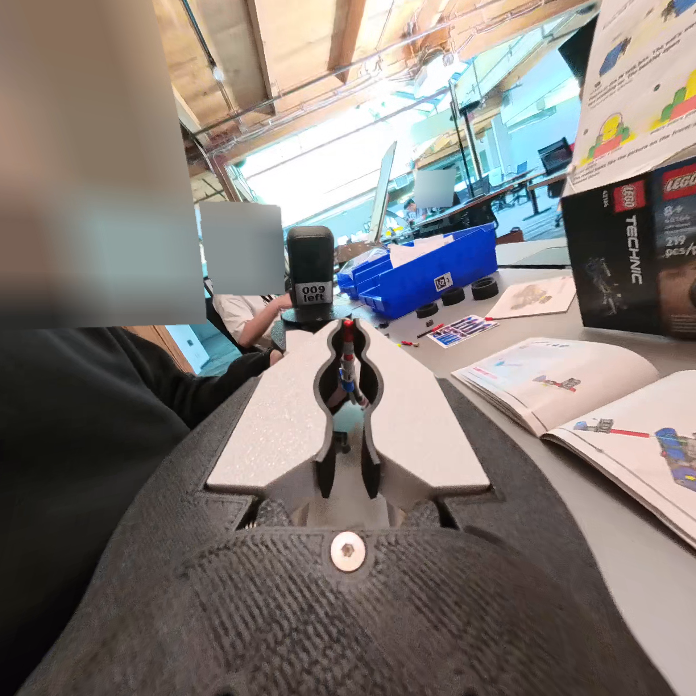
nearest to cam (the spot at (643, 490)|the spot at (412, 295)): The spot at (643, 490)
depth to the spot at (678, 288): 23.2 cm
the spot at (684, 175) vs the spot at (512, 496) depth delta: 14.1 cm
the spot at (343, 525) range from camera: 21.7 cm
depth at the spot at (432, 286): 63.3 cm
